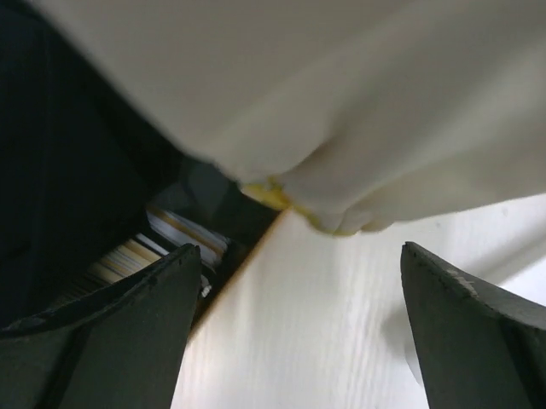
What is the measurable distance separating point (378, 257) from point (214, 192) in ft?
0.334

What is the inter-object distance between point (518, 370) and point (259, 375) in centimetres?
16.2

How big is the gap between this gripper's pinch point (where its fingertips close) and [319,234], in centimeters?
5.8

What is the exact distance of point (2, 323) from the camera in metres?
0.152

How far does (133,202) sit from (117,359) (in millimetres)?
82

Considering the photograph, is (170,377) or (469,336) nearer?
(469,336)

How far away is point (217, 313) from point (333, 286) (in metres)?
0.065

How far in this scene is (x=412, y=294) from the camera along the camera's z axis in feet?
0.414

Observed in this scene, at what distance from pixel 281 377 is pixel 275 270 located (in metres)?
0.060

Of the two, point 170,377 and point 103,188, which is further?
point 103,188

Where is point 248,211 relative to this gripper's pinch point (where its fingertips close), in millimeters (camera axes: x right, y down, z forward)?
(-22, -16, 18)

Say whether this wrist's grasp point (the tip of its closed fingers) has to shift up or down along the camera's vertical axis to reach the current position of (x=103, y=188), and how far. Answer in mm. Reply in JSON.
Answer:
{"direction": "up", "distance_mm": 25}

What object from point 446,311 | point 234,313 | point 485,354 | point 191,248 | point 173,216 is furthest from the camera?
point 234,313

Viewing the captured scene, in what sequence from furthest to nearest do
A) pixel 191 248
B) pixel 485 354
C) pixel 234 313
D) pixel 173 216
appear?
pixel 234 313 > pixel 173 216 > pixel 191 248 > pixel 485 354

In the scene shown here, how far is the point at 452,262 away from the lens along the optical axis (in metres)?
0.207

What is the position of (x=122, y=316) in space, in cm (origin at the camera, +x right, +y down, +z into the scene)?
(-3.4, 2.5, 8.6)

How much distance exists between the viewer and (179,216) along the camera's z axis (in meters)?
0.161

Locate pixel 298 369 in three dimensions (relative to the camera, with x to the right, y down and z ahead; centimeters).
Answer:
(1.4, 9.2, 20.3)

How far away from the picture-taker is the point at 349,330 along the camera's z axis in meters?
0.205

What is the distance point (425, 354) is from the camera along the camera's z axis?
0.372 feet

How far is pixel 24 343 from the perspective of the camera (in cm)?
5.8

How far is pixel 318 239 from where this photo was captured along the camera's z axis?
0.205 metres

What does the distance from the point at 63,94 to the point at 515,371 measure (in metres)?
0.167

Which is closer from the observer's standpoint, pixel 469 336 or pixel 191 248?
pixel 469 336

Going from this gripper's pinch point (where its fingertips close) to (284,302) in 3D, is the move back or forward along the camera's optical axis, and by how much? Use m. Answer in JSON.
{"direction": "forward", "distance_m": 0.055}

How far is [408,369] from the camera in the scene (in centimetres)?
20.5

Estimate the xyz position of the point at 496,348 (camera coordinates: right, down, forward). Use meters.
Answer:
(0.045, 0.029, 0.070)
